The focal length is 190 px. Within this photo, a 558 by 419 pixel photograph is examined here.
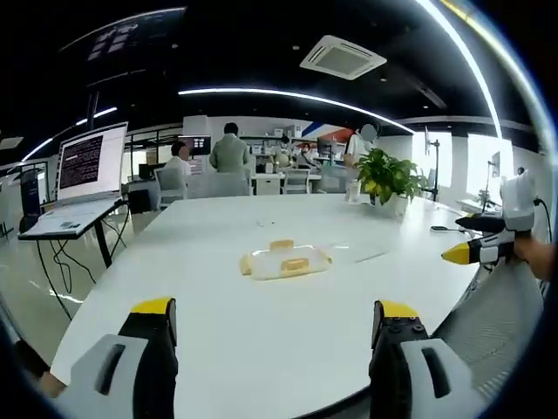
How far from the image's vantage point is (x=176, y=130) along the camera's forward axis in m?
4.976

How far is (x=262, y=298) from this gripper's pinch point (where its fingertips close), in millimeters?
194

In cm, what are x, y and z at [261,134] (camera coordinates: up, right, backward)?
(275.8, -48.6, -582.0)

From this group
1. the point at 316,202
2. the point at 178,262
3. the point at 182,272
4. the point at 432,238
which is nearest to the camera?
the point at 182,272

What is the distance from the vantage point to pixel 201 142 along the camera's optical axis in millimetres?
3093

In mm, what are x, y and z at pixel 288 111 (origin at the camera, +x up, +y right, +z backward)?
(3599, 404, -5598)

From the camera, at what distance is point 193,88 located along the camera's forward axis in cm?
336.3

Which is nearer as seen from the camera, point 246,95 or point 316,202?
point 316,202

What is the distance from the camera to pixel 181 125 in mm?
5002

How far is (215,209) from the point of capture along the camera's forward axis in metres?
0.890

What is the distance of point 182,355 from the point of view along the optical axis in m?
0.163

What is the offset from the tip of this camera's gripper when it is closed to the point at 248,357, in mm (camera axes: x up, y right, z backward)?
(-124, -31, -54)

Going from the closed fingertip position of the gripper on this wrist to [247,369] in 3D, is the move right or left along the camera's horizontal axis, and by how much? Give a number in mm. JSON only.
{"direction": "left", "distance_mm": 32}

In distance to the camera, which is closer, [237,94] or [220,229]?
[220,229]

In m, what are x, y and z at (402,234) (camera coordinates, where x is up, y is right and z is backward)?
(-0.067, 0.474, -0.576)

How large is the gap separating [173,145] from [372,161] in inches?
95.60

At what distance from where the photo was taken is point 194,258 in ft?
1.360

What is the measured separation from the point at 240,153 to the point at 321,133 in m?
4.858

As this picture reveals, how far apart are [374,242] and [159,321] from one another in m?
0.583

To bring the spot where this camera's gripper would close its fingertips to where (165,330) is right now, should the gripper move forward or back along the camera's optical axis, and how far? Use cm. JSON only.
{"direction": "back", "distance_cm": 6.0}

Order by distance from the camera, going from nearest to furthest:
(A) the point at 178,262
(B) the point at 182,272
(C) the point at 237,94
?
(B) the point at 182,272 → (A) the point at 178,262 → (C) the point at 237,94

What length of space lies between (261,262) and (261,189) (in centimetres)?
284.6

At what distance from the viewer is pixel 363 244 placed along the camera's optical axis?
50.4 centimetres

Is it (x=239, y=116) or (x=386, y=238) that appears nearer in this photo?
(x=386, y=238)

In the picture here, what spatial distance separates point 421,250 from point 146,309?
64.2 cm

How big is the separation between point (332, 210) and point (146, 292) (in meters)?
0.840

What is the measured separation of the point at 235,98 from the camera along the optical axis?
15.485 feet
